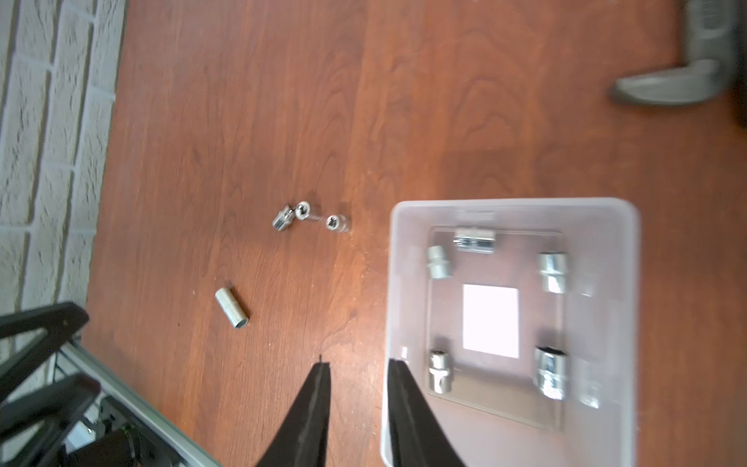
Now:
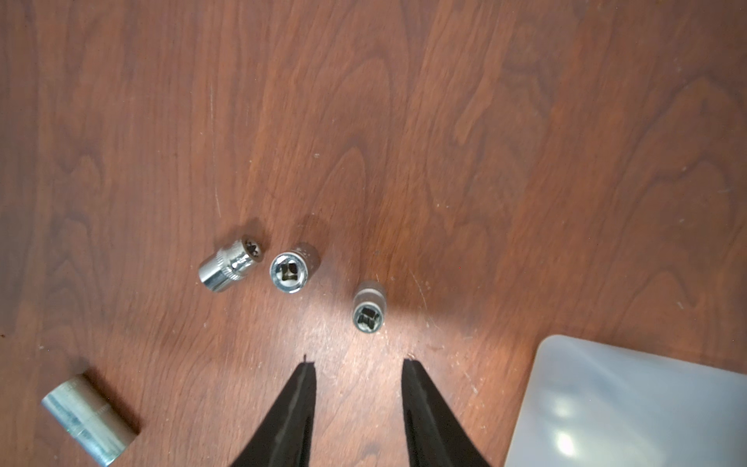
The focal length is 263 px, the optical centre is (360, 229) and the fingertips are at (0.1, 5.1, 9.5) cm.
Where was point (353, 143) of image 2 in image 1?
[331, 155]
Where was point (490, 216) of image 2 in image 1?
[393, 172]
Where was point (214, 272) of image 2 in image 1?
[277, 220]
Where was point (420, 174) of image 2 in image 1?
[360, 160]
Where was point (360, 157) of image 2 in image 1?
[334, 161]
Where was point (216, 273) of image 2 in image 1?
[278, 221]
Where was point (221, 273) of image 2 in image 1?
[280, 220]
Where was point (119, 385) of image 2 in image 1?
[242, 293]
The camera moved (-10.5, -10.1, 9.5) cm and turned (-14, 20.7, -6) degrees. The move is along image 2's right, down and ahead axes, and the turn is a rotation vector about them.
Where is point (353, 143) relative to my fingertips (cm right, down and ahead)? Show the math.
In image 1: (331, 155)
Lens distortion: small
With the camera's turn undone = (331, 155) rotated by (14, -20.7, 6) degrees = (230, 55)
Parallax in x = 230 - 353 = -123 px
Pixels from centre = 230 - 360 = -130 px
Depth = (focal length * move right - pixels from centre * move ahead) / parallax = (263 * (-10.5) - (-130) * 9.5) / (-123) = (-2761.5 - (-1235)) / (-123) = -1526.5 / (-123) = 12.4 cm
Right of the camera ~ -0.3 cm
Down from the camera ~ -3.8 cm
From the fingertips = (right, down, depth) - fingertips = (-0.3, -3.8, 12.4) - (0.1, 5.1, 9.5) = (-0.4, -8.9, 2.9) cm
Is that point where the fingertips would close? no
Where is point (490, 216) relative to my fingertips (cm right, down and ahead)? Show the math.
In image 1: (393, 172)
Lens distortion: small
With the camera's turn undone = (393, 172) rotated by (14, -20.7, 6) degrees = (305, 96)
Parallax in x = 305 - 490 = -185 px
Pixels from centre = 305 - 360 = -55 px
Depth = (focal length * move right - pixels from centre * move ahead) / parallax = (263 * (-10.5) - (-55) * 9.5) / (-185) = (-2761.5 - (-522.5)) / (-185) = -2239 / (-185) = 12.1 cm
Right of the camera = (x - centre x) * depth / focal length = (490 - 360) * 12.1 / 263 = 6.0 cm
Down from the camera = (y - centre y) * depth / focal length = (216 - 229) * 12.1 / 263 = -0.6 cm
From the fingertips = (right, down, depth) - fingertips = (6.0, -0.6, 12.1) - (0.1, 5.1, 9.5) = (5.9, -5.7, 2.6) cm
Is that point where the fingertips would close? no
